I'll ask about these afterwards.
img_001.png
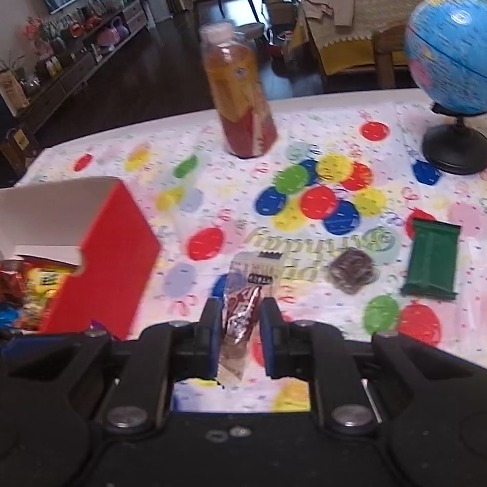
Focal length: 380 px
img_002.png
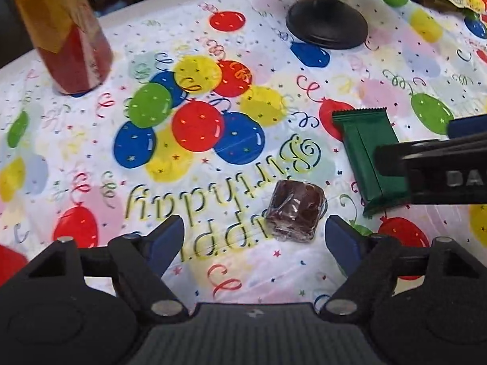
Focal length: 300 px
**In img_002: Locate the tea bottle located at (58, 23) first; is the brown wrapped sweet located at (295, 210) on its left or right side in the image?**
right

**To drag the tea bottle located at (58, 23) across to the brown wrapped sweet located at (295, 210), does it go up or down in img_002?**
down

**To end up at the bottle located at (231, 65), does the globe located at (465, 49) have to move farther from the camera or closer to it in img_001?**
farther

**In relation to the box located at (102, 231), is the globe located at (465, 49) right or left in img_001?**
right

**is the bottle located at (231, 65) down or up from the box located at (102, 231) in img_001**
up

